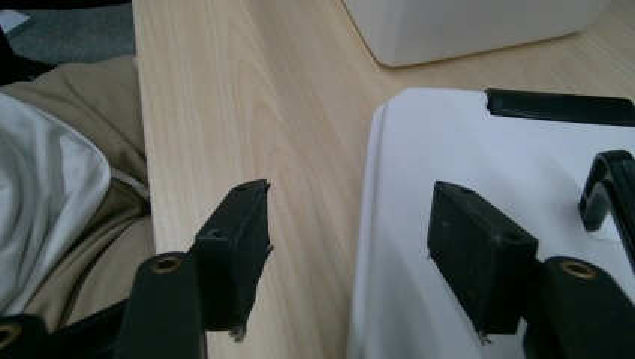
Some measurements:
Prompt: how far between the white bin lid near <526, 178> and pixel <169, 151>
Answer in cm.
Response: 18.4 centimeters

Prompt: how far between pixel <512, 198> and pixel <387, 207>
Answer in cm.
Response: 5.5 centimeters

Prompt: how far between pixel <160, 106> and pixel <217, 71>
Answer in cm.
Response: 4.5 centimeters

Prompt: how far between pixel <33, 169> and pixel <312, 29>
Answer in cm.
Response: 23.9 centimeters

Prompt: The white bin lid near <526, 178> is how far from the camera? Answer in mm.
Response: Approximately 144 millimeters.

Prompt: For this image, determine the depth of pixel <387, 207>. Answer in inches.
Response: Roughly 5.5 inches.

